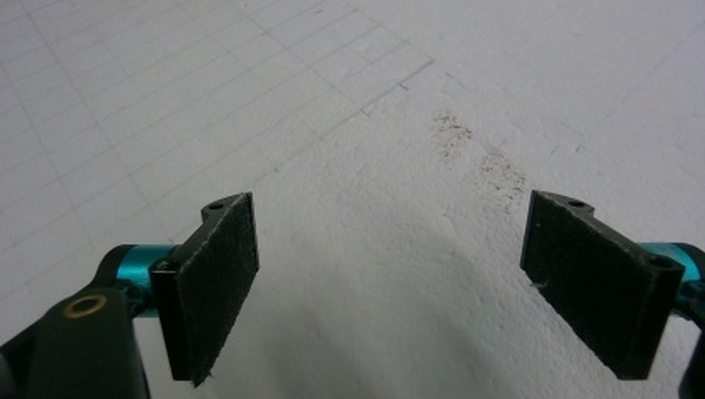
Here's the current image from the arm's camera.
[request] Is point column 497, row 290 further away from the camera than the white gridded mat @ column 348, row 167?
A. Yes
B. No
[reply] B. No
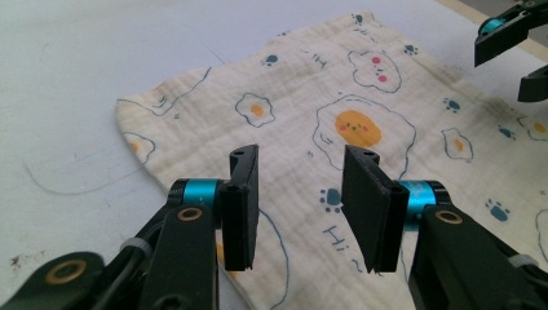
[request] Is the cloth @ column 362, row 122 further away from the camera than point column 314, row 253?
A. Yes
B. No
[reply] A. Yes
